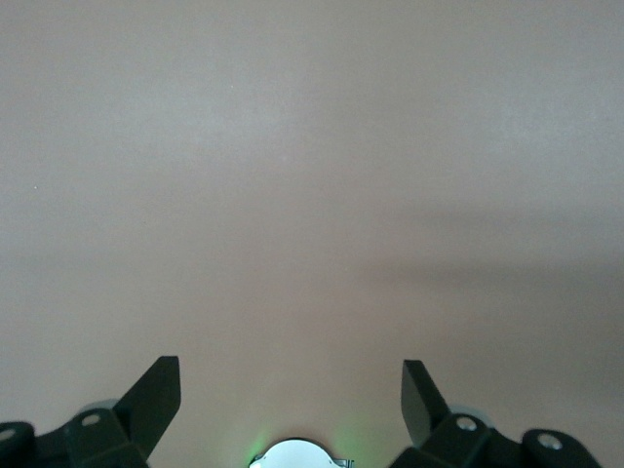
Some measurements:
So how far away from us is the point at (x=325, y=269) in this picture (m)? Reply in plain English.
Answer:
In this image, the depth of the point at (x=325, y=269) is roughly 0.644 m.
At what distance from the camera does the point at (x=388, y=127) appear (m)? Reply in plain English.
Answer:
Looking through the camera, the point at (x=388, y=127) is about 0.592 m away.
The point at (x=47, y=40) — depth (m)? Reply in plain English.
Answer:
The z-distance from the camera to the point at (x=47, y=40) is 0.594 m.
